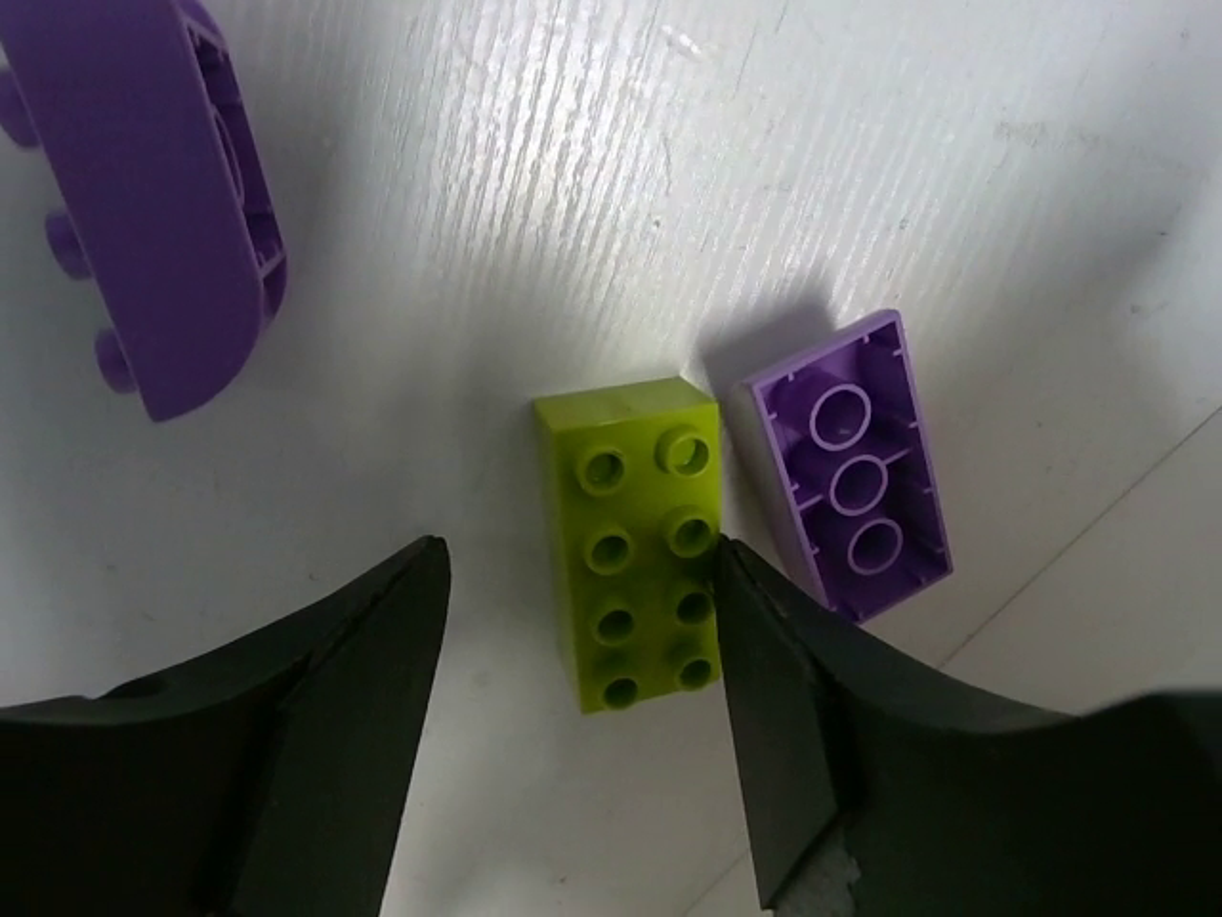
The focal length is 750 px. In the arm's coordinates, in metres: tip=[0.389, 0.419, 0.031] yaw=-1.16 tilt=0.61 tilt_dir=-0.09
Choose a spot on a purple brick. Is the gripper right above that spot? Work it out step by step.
Purple brick: at (125, 90)
Spot straight below the gripper: (580, 552)
Gap right in the picture ~ -0.060 m
Gap up in the picture ~ 0.078 m
Picture right, in the arm's axes = (cos(yaw), sin(yaw)) = (cos(-1.16), sin(-1.16)) = (0.399, -0.917)
Picture up, in the arm's axes = (-sin(yaw), cos(yaw)) = (0.917, 0.399)
Move = gap right * picture right + gap up * picture up = -0.060 * (0.399, -0.917) + 0.078 * (0.917, 0.399) = (0.048, 0.086) m
Goal = tip + move = (0.389, 0.419) + (0.048, 0.086) = (0.437, 0.505) m
Length of the move = sqrt(0.048**2 + 0.086**2) = 0.098 m
Lined up (within 0.02 m)? 0.098 >= 0.02, so no
